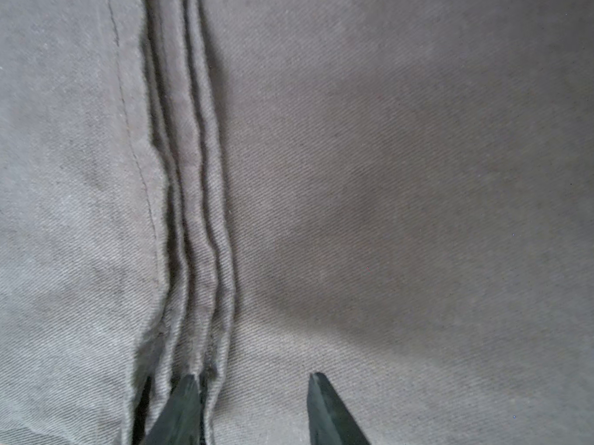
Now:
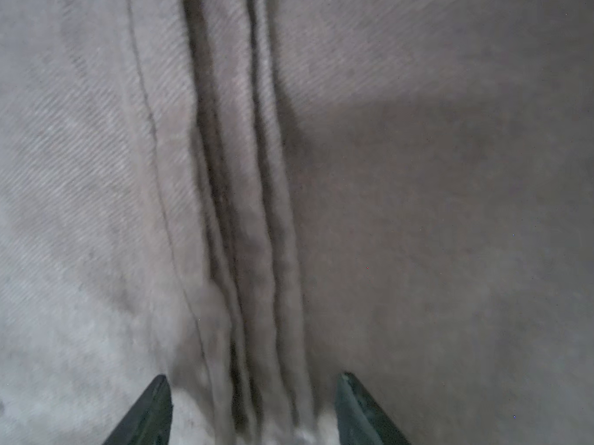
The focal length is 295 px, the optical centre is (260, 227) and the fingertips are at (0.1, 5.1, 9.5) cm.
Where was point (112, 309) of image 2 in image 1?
[85, 184]
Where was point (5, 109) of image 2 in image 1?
[12, 29]
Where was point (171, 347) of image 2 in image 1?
[128, 216]
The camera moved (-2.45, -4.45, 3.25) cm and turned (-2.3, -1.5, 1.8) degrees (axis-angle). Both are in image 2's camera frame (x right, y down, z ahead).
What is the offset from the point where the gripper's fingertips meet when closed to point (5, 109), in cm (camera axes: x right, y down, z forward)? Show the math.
Match in image 1: (12, 29)
Lens distortion: small, but non-square pixels can throw off triangulation
Depth ~ 9.3 cm
Right of the camera ~ -8.1 cm
Down from the camera ~ -3.5 cm
Offset = (right, down, depth) - fingertips = (-8.1, -3.5, 9.3) - (0.1, 5.1, 9.5) = (-8.2, -8.6, -0.2) cm
Between the fingers? no
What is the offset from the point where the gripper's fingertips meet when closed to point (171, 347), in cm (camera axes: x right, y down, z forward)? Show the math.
Match in image 1: (128, 216)
Lens distortion: small
Corrected for the turn = (128, 216) rotated by (2.3, 1.5, -1.8) degrees = (136, 208)
Parallax in y = 208 - 347 = -139 px
Pixels from centre = 208 - 227 = -19 px
Depth = (focal length * move down - pixels from centre * move ahead) / parallax = (295 * (-4.45) - (-19) * 3.25) / (-139) = (-1312.75 - (-61.75)) / (-139) = -1251 / (-139) = 9.0 cm
Right of the camera ~ -2.7 cm
Down from the camera ~ 3.4 cm
Offset = (right, down, depth) - fingertips = (-2.7, 3.4, 9.0) - (0.1, 5.1, 9.5) = (-2.8, -1.7, -0.5) cm
Between the fingers? maybe
